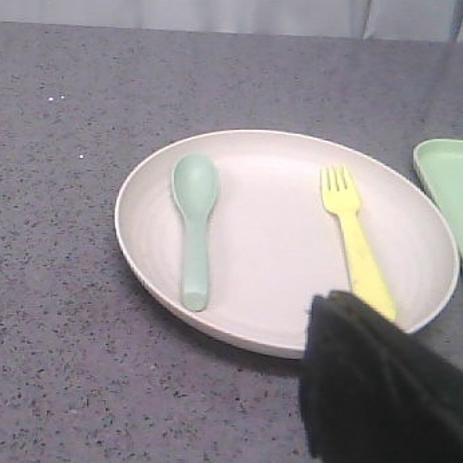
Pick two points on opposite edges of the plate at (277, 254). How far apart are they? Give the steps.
Actual span ~ 21.7 cm
Edges: (116, 210), (457, 279)
Span in the image = sqrt((457 - 116)**2 + (279 - 210)**2) = 348 px
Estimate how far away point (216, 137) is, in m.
0.528
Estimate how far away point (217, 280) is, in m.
0.433
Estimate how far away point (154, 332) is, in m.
0.399
